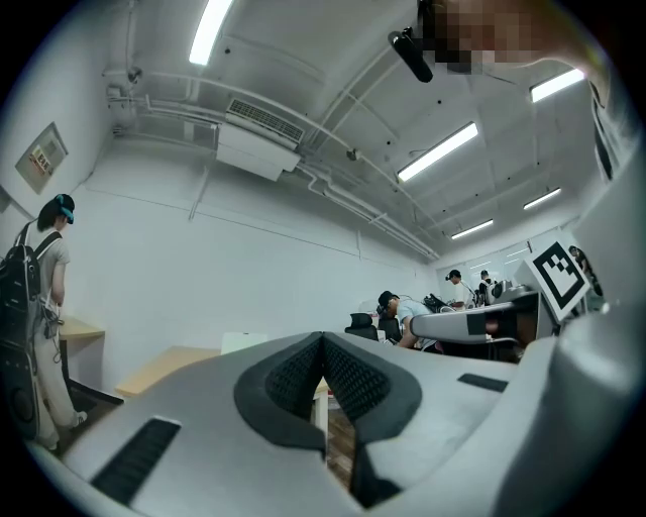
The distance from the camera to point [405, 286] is 144.5 in.
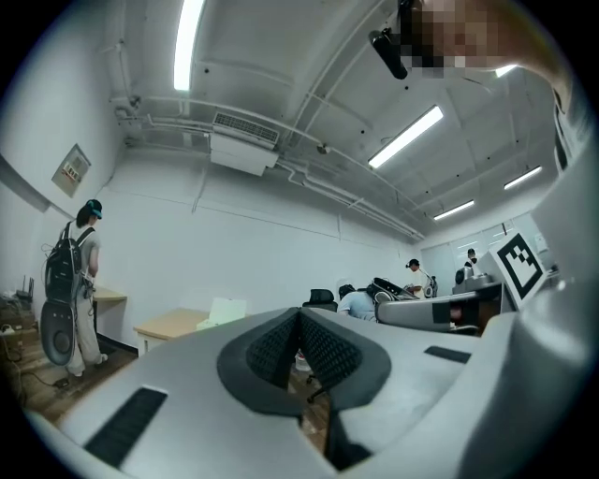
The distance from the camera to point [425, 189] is 133.6 in.
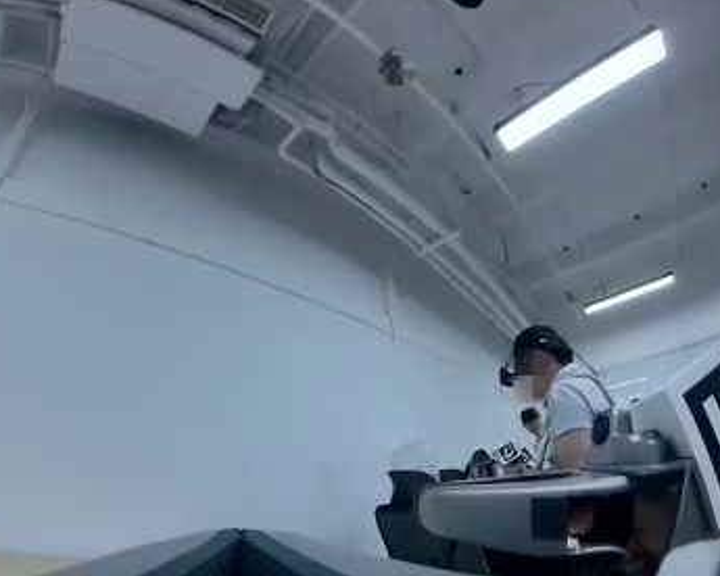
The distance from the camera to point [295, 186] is 99.1 in.
